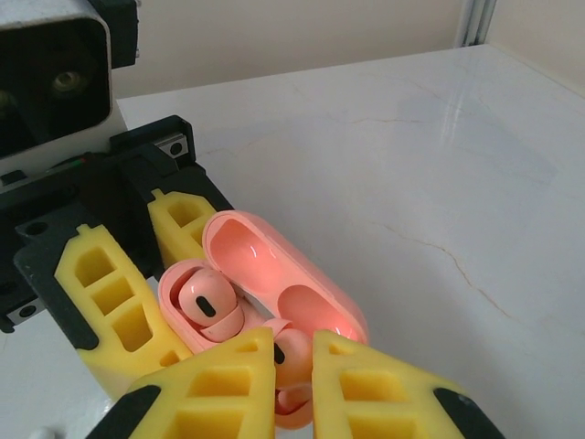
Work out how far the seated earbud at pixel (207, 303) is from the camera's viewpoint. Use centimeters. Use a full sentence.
From the viewpoint of this photo, the seated earbud at pixel (207, 303) is 9.8 cm away.
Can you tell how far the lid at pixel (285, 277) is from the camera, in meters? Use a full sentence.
The distance between the lens and the lid at pixel (285, 277) is 0.101 m.
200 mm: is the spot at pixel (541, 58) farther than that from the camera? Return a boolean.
True
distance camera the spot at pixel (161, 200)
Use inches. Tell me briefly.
The depth of the spot at pixel (161, 200) is 5.0 in.
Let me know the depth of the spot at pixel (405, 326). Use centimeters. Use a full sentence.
From the lens, the spot at pixel (405, 326) is about 25.3 cm away.
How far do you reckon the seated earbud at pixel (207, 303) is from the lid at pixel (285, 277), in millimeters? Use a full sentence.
The lid at pixel (285, 277) lies at a distance from the seated earbud at pixel (207, 303) of about 22 mm.
